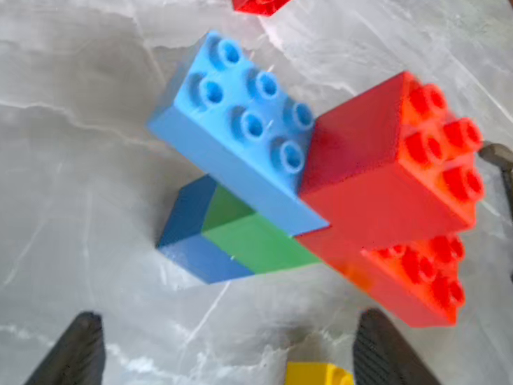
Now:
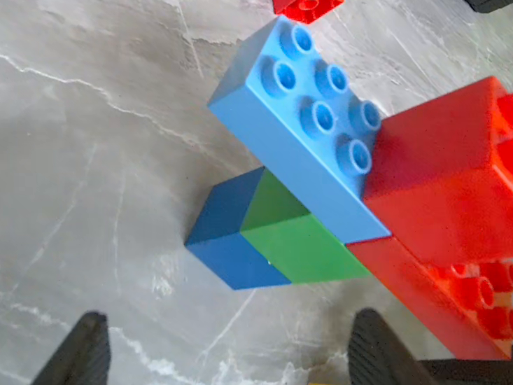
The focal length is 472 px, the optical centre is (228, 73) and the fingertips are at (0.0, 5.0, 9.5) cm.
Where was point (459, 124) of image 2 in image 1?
[376, 120]
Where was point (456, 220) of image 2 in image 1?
[380, 208]
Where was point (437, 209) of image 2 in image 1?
[362, 200]
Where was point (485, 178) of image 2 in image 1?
[395, 170]
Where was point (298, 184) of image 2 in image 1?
[239, 187]
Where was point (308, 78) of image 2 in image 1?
[239, 88]
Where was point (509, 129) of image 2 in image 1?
[420, 120]
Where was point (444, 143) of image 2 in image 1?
[364, 139]
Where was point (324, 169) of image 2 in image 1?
[258, 172]
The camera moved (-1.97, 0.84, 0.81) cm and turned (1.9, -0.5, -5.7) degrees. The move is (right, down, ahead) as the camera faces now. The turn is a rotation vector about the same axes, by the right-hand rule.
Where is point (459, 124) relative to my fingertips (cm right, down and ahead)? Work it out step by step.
In image 1: (376, 120)
Lens distortion: small
With the camera's turn undone = (376, 120) rotated by (-1.9, 0.5, 5.7) degrees = (375, 151)
Shift in x = 375 - 459 = -84 px
Pixels from centre = 375 - 228 = 147 px
Depth = (focal length × move right - pixels from centre × move ahead) / shift = (472 × (-1.97) - 147 × 0.81) / (-84) = (-929.84 - 119.07) / (-84) = -1048.91 / (-84) = 12.5 cm
Right of the camera = (x - centre x) × depth / focal length = (459 - 228) × 12.5 / 472 = 6.1 cm
Down from the camera = (y - centre y) × depth / focal length = (124 - 73) × 12.5 / 472 = 1.4 cm
From the fingertips = (right, down, depth) - fingertips = (6.1, 1.4, 12.5) - (0.0, 5.0, 9.5) = (6.1, -3.6, 3.0) cm
Would the fingertips close on that exact spot? no
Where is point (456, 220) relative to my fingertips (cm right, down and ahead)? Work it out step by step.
In image 1: (380, 208)
Lens distortion: small
With the camera's turn undone = (380, 208) rotated by (-1.9, 0.5, 5.7) degrees = (371, 240)
Shift in x = 371 - 456 = -85 px
Pixels from centre = 371 - 228 = 143 px
Depth = (focal length × move right - pixels from centre × move ahead) / shift = (472 × (-1.97) - 143 × 0.81) / (-85) = (-929.84 - 115.83) / (-85) = -1045.67 / (-85) = 12.3 cm
Right of the camera ≈ 6.0 cm
Down from the camera ≈ 3.6 cm
From the fingertips = (right, down, depth) - fingertips = (6.0, 3.6, 12.3) - (0.0, 5.0, 9.5) = (6.0, -1.4, 2.8) cm
Would the fingertips close on that exact spot? no
